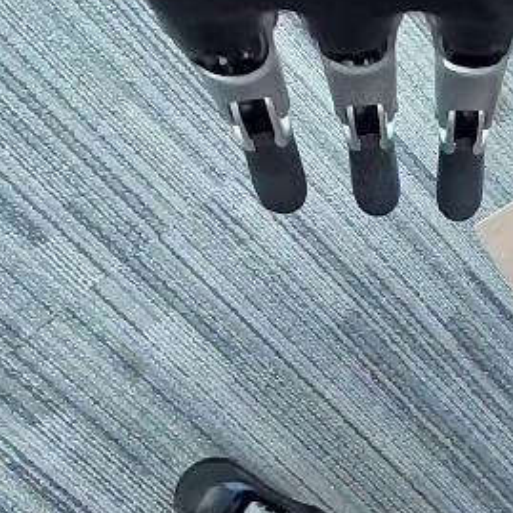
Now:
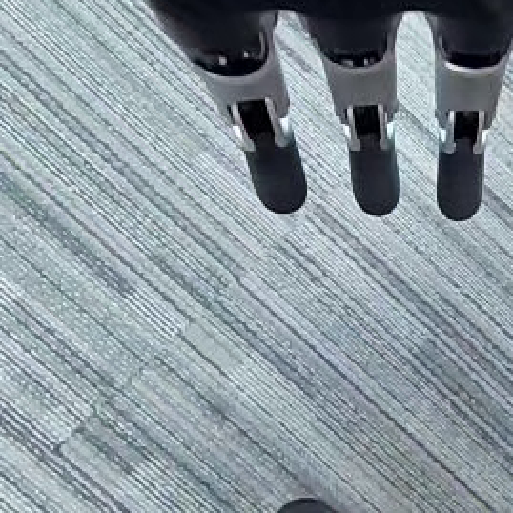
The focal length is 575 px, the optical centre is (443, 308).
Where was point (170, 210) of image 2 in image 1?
[90, 159]
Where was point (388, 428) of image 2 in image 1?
[306, 393]
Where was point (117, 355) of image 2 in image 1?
[25, 305]
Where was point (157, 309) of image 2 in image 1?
[70, 261]
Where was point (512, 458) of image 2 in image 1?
[425, 427]
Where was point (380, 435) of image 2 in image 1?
[298, 400]
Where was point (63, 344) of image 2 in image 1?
out of view
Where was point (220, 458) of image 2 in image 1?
[131, 415]
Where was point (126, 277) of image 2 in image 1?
[38, 225]
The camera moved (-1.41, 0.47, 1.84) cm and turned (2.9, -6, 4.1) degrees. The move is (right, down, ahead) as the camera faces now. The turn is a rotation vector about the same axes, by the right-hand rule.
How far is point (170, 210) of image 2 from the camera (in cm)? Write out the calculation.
In image 1: (90, 159)
Lens distortion: small
Without the rotation = (90, 159) rotated by (-2.9, 6, -4.1) degrees = (163, 219)
Shift in y = 219 − 210 = 9 px, too small to triangulate
Depth by eye ≈ 49.0 cm
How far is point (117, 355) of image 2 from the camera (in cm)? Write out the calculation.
In image 1: (25, 305)
Lens distortion: small
Without the rotation = (25, 305) rotated by (-2.9, 6, -4.1) degrees = (112, 359)
Shift in x = 112 − 117 = -5 px, too small to triangulate
Depth by eye ≈ 45.9 cm
